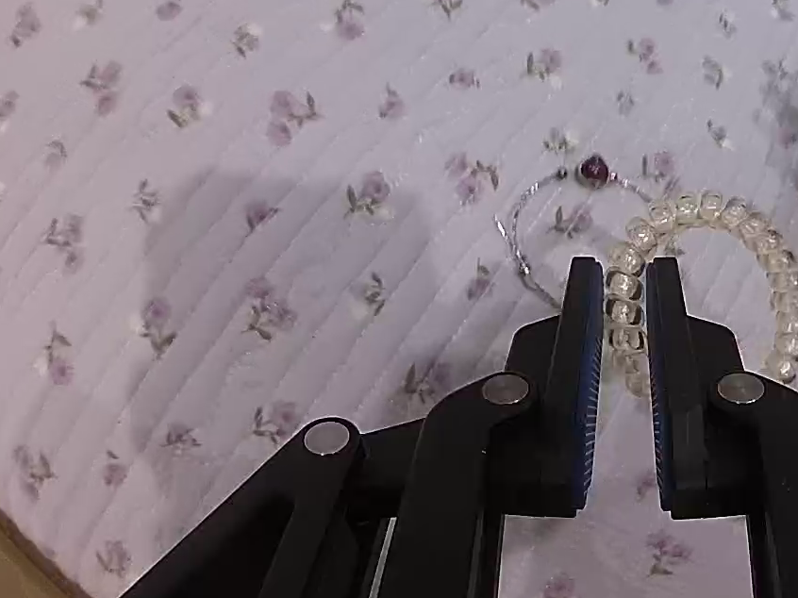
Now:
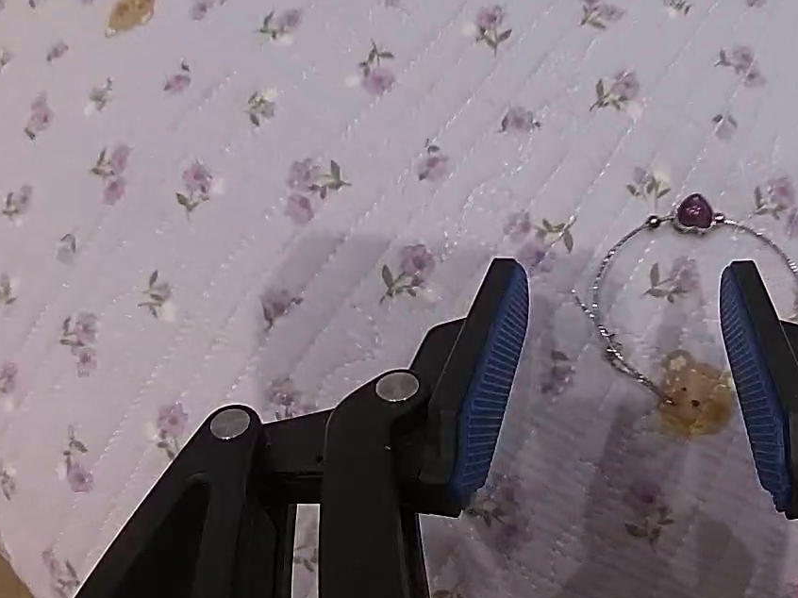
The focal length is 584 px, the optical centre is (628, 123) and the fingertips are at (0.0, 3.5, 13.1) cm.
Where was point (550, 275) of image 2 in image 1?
[478, 205]
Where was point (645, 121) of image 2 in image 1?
[563, 91]
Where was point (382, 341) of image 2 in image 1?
[343, 250]
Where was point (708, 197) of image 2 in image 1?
[606, 159]
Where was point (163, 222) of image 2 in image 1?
[154, 135]
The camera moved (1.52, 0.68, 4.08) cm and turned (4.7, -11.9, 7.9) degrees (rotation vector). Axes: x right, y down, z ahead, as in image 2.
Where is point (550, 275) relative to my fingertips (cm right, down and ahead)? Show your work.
In image 1: (478, 205)
Lens distortion: small
Corrected for the turn = (478, 205) rotated by (-4.7, 11.9, -7.9) degrees = (616, 263)
Shift in x = 616 − 550 = 66 px
Pixels from centre = 616 − 628 = -12 px
Depth = (focal length × move right − pixels from centre × move ahead) ÷ shift = (584 × 1.52 − (-12) × 4.08) ÷ 66 = (887.68 − (-48.96)) ÷ 66 = 936.64 ÷ 66 = 14.2 cm
Right of the camera = (x − centre x) × depth ÷ focal length = (550 − 628) × 14.2 ÷ 584 = -1.9 cm
Down from the camera = (y − centre y) × depth ÷ focal length = (275 − 123) × 14.2 ÷ 584 = 3.7 cm
From the fingertips = (right, down, depth) − fingertips = (-1.9, 3.7, 14.2) − (0.0, 3.5, 13.1) = (-1.9, 0.2, 1.1) cm
Would the fingertips close on that exact spot? maybe
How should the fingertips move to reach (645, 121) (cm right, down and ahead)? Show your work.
In image 1: (563, 91)
Lens distortion: small
Corrected for the turn = (563, 91) rotated by (-4.7, 11.9, -7.9) degrees = (684, 140)
Shift in x = 684 − 645 = 39 px
Pixels from centre = 684 − 628 = 56 px
Depth = (focal length × move right − pixels from centre × move ahead) ÷ shift = (584 × 1.52 − 56 × 4.08) ÷ 39 = (887.68 − 228.48) ÷ 39 = 659.2 ÷ 39 = 16.9 cm
Right of the camera = (x − centre x) × depth ÷ focal length = (645 − 628) × 16.9 ÷ 584 = 0.5 cm
Down from the camera = (y − centre y) × depth ÷ focal length = (121 − 123) × 16.9 ÷ 584 = -0.1 cm
From the fingertips = (right, down, depth) − fingertips = (0.5, -0.1, 16.9) − (0.0, 3.5, 13.1) = (0.5, -3.6, 3.8) cm
Would the fingertips close on that exact spot? no
